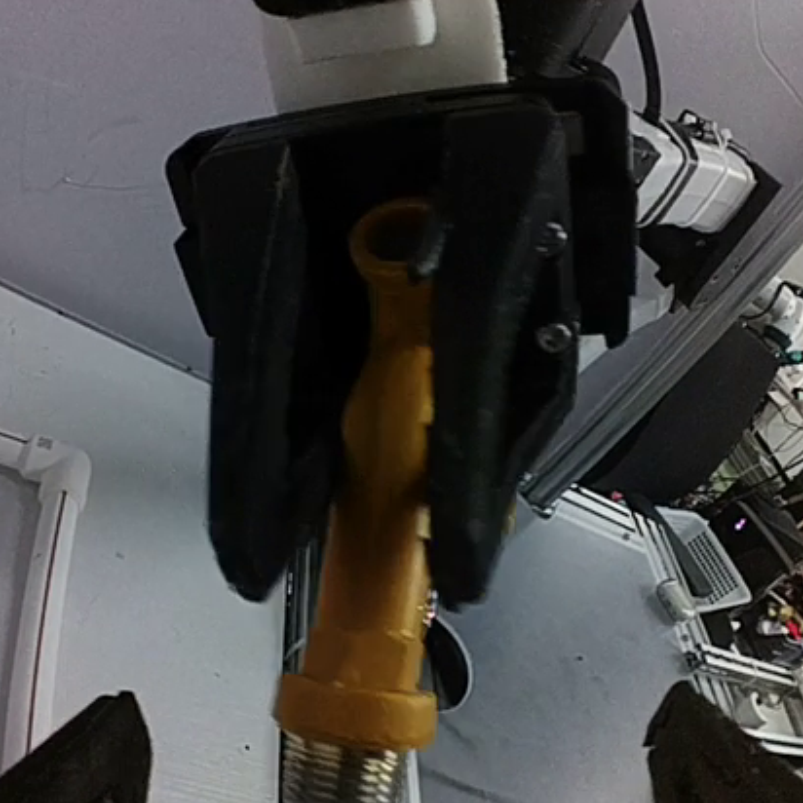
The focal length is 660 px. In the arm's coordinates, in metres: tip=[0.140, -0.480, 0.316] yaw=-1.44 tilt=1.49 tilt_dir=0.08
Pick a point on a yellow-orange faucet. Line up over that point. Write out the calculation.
Yellow-orange faucet: pixel (355, 712)
Where the gripper would land: (408, 732)
Error right in the picture ≈ -0.009 m
Error up in the picture ≈ 0.001 m
Picture right, in the arm's axes = (cos(yaw), sin(yaw)) = (cos(-1.44), sin(-1.44)) = (0.130, -0.991)
Picture up, in the arm's axes = (-sin(yaw), cos(yaw)) = (0.991, 0.130)
Move = error right × picture right + error up × picture up = -0.009 × (0.130, -0.991) + 0.001 × (0.991, 0.130) = (0.000, 0.009) m
Target = tip + move = (0.140, -0.480) + (0.000, 0.009) = (0.140, -0.471) m
Distance to move = √(0.000² + 0.009²) = 0.009 m
Lined up before the move (within 0.02 m)? 0.009 < 0.02, so yes
